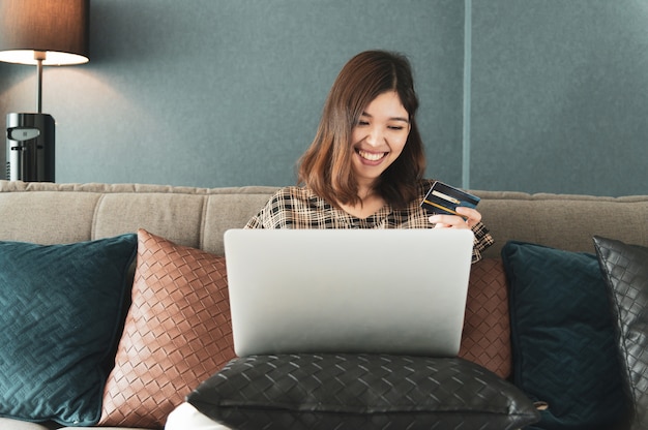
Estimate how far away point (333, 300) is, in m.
1.060
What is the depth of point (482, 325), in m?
1.583
